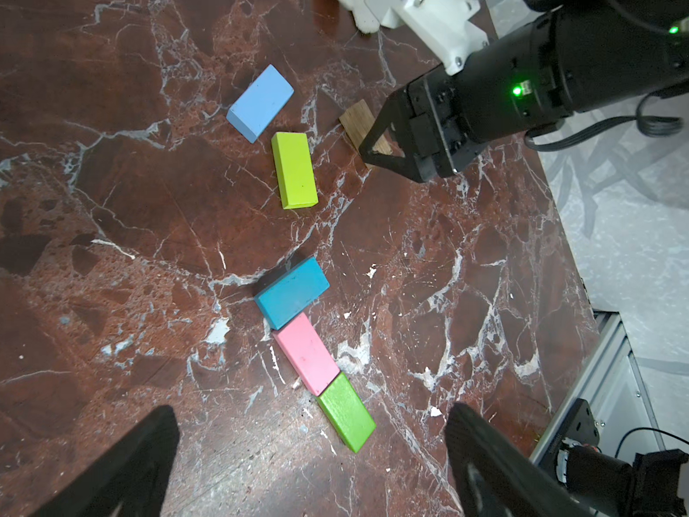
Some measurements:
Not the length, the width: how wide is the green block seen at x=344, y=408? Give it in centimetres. Approx. 3cm.
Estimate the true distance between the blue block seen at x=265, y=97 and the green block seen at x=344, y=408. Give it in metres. Approx. 0.26m.
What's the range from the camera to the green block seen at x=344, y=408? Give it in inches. Approx. 10in.
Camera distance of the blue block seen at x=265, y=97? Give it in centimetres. Approx. 25cm.
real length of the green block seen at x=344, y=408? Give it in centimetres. Approx. 6cm.
